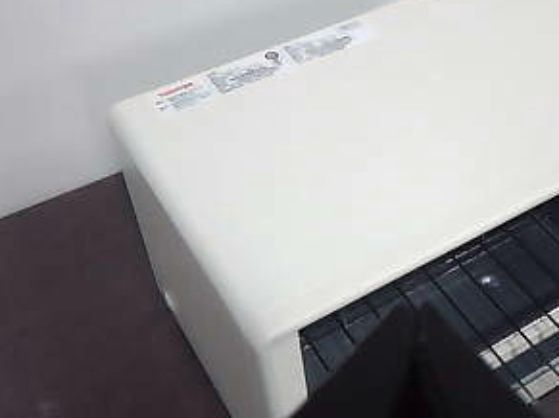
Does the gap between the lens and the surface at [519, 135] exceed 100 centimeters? No
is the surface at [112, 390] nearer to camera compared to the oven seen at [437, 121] No
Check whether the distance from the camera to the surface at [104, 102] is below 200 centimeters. Yes
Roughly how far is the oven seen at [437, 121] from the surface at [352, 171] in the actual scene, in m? 0.063 meters
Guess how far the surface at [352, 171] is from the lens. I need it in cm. 48.4 centimeters
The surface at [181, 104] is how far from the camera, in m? 0.540 meters
